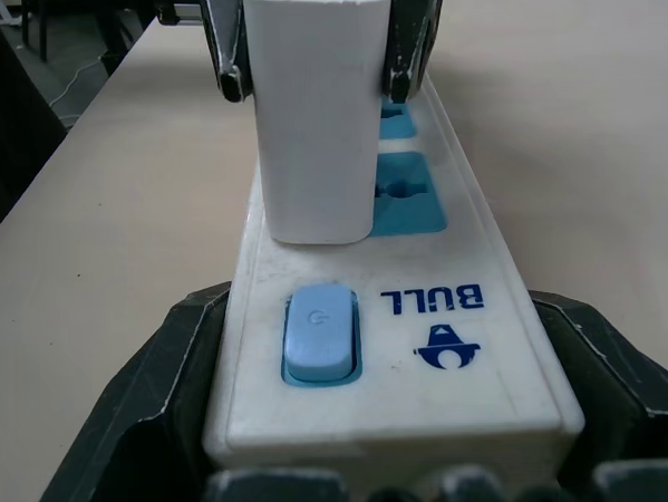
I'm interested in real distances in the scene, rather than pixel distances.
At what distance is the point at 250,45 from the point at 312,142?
1.8 cm

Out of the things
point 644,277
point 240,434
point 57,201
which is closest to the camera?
point 240,434

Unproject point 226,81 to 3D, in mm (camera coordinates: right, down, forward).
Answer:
(-17, -26, 68)

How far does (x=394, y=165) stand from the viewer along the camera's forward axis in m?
0.113

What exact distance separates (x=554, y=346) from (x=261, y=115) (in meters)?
0.065

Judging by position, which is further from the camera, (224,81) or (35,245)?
(35,245)

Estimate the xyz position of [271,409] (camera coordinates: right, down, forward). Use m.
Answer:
(-0.009, 0.023, 0.063)

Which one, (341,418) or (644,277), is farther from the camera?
(644,277)

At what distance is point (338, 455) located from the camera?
2.41 inches

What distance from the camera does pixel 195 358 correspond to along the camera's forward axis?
68 millimetres

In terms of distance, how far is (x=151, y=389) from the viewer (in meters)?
0.061

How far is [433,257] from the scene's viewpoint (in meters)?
0.086

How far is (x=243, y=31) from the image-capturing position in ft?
0.228

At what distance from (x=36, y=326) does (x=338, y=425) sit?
0.358 feet

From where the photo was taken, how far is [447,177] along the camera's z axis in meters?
0.107

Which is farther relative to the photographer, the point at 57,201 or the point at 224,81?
the point at 57,201

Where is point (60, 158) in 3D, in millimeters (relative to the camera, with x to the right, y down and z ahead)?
(-122, -41, 195)

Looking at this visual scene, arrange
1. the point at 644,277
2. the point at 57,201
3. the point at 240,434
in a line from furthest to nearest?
the point at 57,201 > the point at 644,277 > the point at 240,434

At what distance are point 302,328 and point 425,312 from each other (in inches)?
0.84

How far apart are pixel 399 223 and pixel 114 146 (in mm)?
163

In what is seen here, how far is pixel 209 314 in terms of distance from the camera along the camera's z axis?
79 mm

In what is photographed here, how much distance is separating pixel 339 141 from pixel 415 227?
27 mm

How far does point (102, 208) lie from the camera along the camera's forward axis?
168mm
